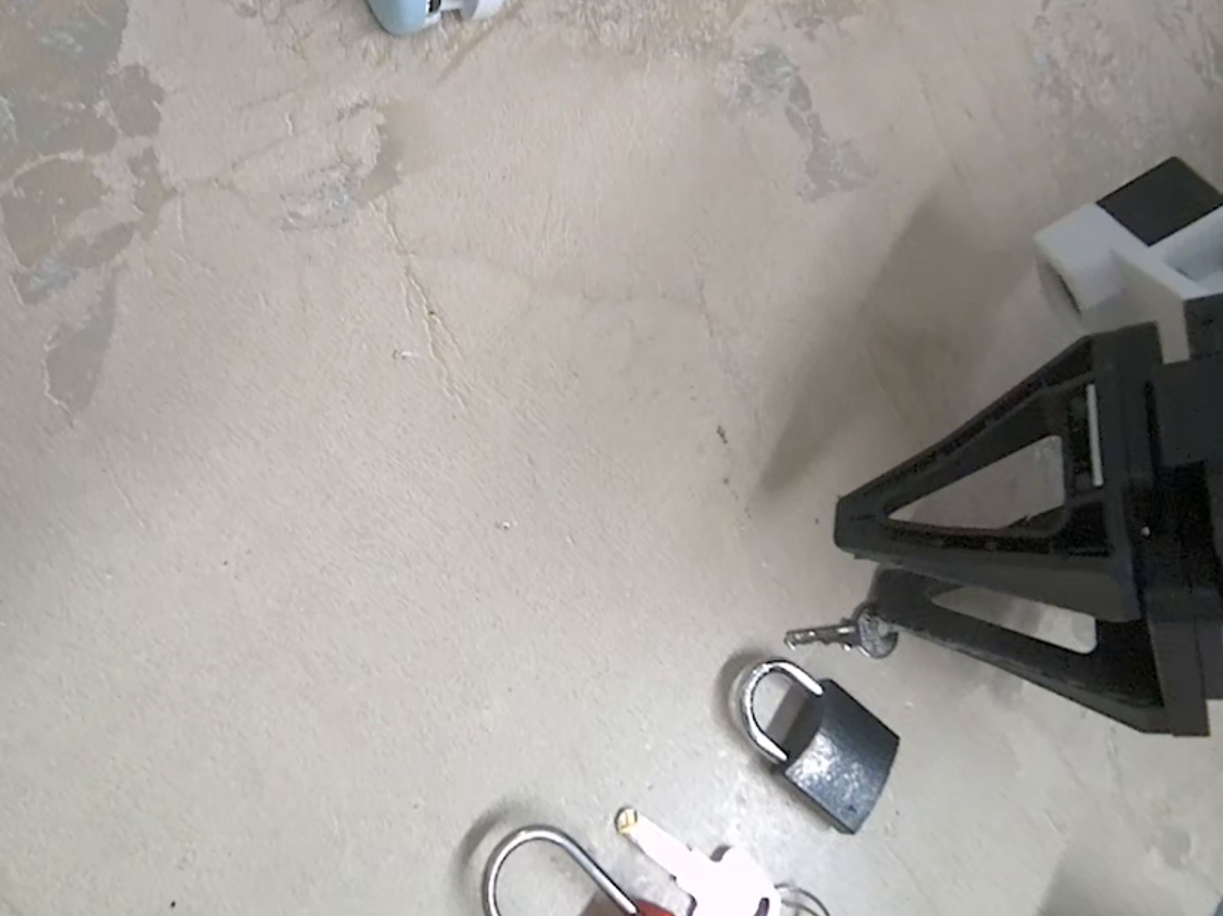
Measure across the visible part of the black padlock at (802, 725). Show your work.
Physical size ≈ 5.0 cm
Edges: (743, 675), (880, 791)
Apparent size = √((880 − 743)² + (791 − 675)²) = 180 px
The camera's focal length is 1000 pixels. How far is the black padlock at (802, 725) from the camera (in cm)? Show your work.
Depth = focal length × physical size / apparent size = 1000 × 5.0 / 180 = 27.8 cm
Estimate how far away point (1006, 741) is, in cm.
32.2
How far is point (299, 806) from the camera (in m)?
0.254
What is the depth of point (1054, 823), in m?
0.321
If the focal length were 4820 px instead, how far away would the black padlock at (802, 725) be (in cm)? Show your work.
Depth = focal length × physical size / apparent size = 4820 × 5.0 / 180 = 133.9 cm
